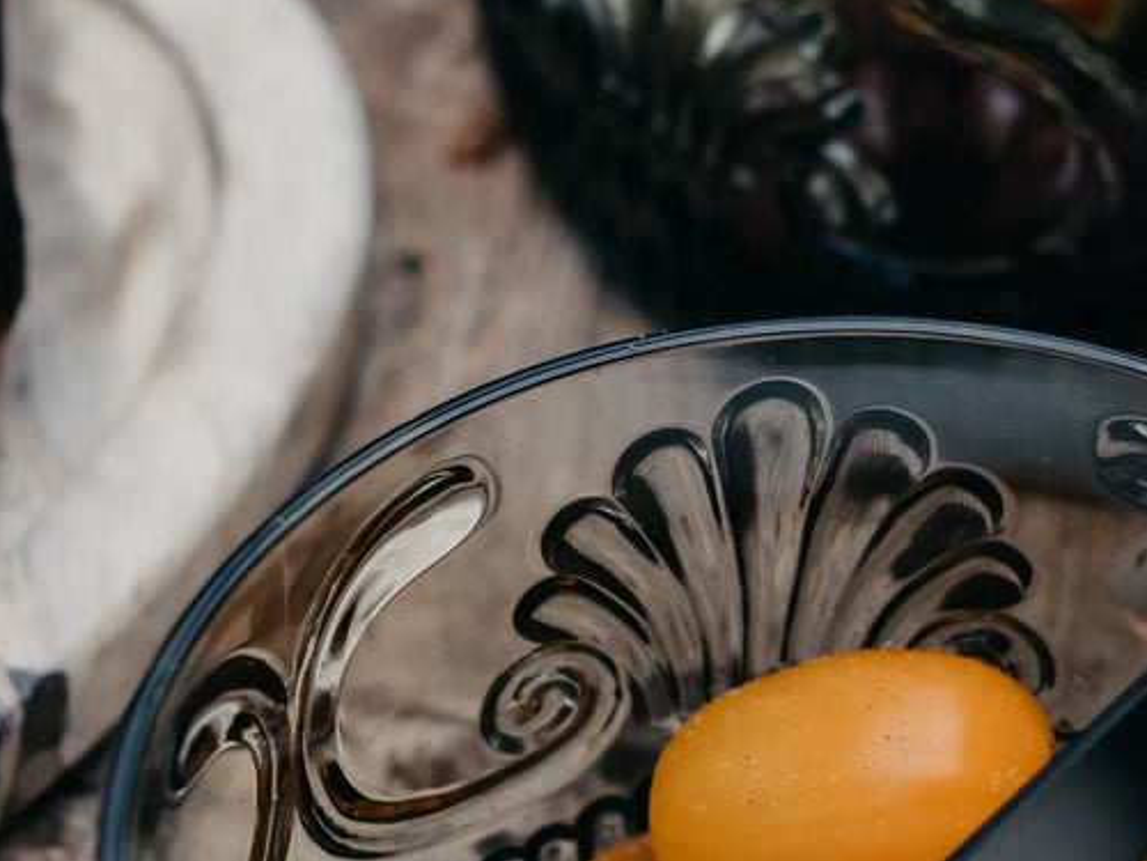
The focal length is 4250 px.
Along the camera's viewing axis, the orange cherry tomato near (843,779) is 38.3 cm out.
